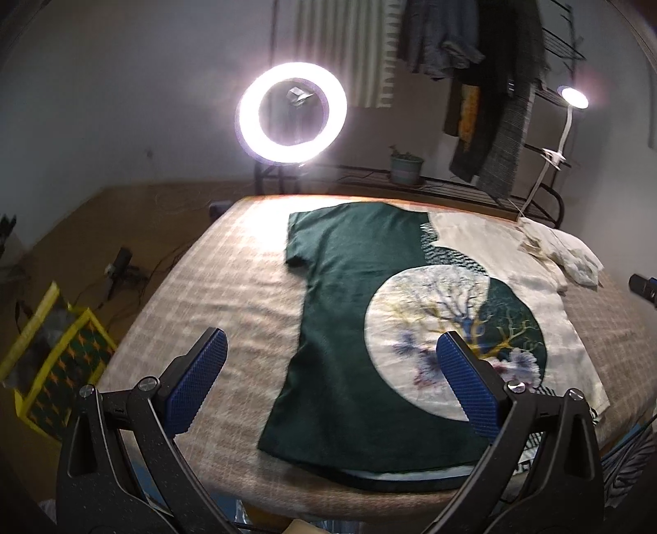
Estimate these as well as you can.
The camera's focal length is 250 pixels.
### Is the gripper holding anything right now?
No, there is nothing held between its blue pads.

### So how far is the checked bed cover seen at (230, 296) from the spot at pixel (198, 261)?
5.2 in

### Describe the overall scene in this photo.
A dark green and white shirt with a round tree-and-flower design lies spread out on a surface covered with a checked cloth. Behind it are a lit ring light, a small lit lamp and a rack with clothes hanging on it, and a yellow and dark patterned bag sits on the floor to the left. Two black gripper jaws with blue pads reach in from the bottom.

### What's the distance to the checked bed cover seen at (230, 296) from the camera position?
I'd estimate 14.0 in.

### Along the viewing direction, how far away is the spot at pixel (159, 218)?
Estimated at 46.5 in.

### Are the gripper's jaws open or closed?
The jaws are open, with a wide gap between them.

